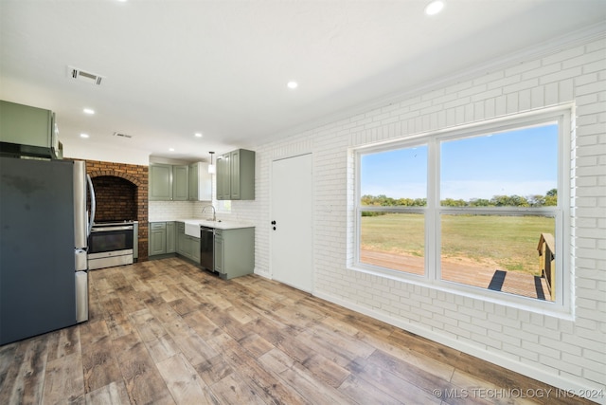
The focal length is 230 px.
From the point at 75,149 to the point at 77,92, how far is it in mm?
2966

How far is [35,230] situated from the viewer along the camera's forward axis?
2.32 meters

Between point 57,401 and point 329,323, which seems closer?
point 57,401

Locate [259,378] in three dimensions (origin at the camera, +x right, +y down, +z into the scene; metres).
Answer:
(-0.34, 1.38, 1.79)

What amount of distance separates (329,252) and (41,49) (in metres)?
3.44

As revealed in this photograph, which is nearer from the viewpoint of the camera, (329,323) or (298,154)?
(329,323)

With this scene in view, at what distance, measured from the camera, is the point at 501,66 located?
193cm

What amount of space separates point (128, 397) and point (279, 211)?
9.29 feet

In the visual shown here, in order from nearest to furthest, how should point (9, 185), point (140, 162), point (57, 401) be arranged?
point (57, 401), point (9, 185), point (140, 162)

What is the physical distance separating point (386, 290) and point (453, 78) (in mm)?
2285

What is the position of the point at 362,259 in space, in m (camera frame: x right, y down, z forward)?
(0.80, 0.77, 3.08)

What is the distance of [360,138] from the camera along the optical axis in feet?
9.52

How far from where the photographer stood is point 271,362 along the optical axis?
197 centimetres

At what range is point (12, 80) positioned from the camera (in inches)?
87.1

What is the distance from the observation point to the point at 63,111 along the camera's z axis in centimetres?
297

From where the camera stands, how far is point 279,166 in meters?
4.04

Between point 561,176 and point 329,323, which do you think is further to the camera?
point 329,323

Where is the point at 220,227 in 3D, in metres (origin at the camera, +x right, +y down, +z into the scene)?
(-1.52, 0.45, 4.18)

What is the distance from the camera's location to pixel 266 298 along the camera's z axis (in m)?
3.29

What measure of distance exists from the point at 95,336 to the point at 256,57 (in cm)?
315

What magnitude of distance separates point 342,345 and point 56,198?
3325 millimetres

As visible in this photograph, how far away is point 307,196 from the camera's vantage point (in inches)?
141

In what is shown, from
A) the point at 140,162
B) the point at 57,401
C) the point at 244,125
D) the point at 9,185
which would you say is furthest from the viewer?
the point at 140,162
